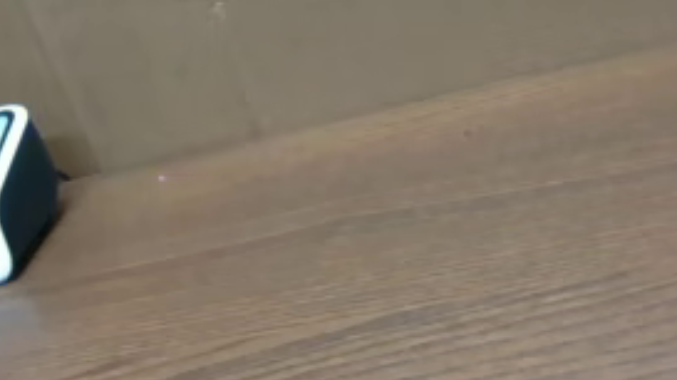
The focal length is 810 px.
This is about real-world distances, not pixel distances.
* **pixel (174, 358) / pixel (450, 78) distance:** 31 cm
* **pixel (177, 334) vs pixel (266, 175) closest:** pixel (177, 334)
* **viewer distance to pixel (348, 53):** 62 cm
* **camera-to-pixel (579, 145) distance:** 51 cm
* **depth at pixel (239, 341):** 43 cm
